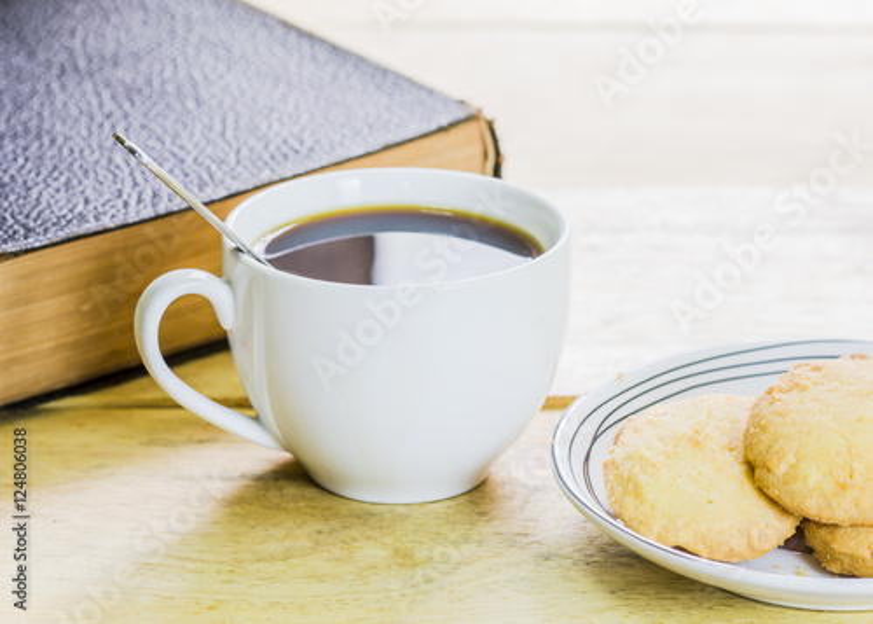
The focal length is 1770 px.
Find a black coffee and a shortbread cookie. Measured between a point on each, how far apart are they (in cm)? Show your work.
Black coffee: at (395, 245), depth ~ 46.2 cm
Shortbread cookie: at (694, 481), depth ~ 40.8 cm
Gap across the image ~ 9.0 cm
Depth gap = 46.2 - 40.8 = 5.4 cm
Distance = sqrt(gap across the image**2 + depth gap**2) = sqrt(9.0**2 + 5.4**2) = 10.5 cm
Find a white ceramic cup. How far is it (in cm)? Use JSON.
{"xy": [379, 343], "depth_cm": 41.9}
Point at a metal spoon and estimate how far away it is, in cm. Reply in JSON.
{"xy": [187, 198], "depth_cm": 43.4}
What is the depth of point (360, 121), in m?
0.550
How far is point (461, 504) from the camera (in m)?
0.452
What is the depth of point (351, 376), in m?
0.424
